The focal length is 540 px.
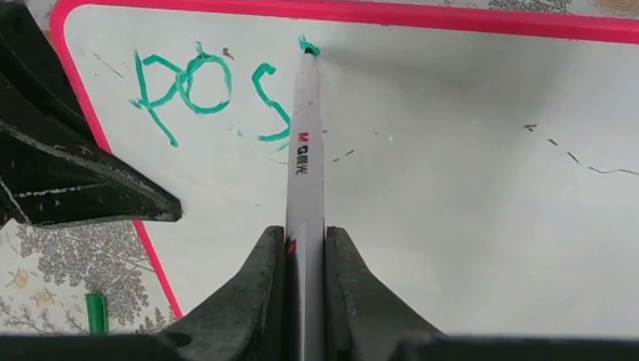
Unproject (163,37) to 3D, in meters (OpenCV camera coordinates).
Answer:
(-0.060, -0.055, 0.205)

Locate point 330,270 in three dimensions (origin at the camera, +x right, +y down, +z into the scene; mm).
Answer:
(2, 19, 112)

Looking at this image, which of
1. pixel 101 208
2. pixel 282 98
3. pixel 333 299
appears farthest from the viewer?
pixel 101 208

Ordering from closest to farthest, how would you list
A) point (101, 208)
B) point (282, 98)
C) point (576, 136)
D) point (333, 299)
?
point (333, 299) < point (576, 136) < point (282, 98) < point (101, 208)

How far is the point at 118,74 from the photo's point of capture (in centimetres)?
22.4

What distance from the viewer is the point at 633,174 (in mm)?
191

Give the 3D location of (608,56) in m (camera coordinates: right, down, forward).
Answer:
(0.089, -0.038, 0.166)

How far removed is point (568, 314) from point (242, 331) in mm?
218

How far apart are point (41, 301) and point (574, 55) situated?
18.09 inches

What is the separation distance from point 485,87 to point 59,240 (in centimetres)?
40.5

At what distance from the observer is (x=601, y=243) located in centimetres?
21.7

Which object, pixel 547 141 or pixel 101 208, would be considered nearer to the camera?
pixel 547 141

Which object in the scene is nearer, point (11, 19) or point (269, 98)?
point (269, 98)

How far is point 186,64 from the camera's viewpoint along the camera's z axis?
0.693ft

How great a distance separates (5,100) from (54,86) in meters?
0.02

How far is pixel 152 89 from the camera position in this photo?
0.23 m

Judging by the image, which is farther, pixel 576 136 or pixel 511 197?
pixel 511 197

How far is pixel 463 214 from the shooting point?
22.7 cm

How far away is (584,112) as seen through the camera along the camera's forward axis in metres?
0.18

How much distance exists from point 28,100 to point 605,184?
24.9 cm

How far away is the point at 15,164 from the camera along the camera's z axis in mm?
254

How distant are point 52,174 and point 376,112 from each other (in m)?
0.16

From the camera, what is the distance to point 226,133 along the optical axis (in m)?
0.23
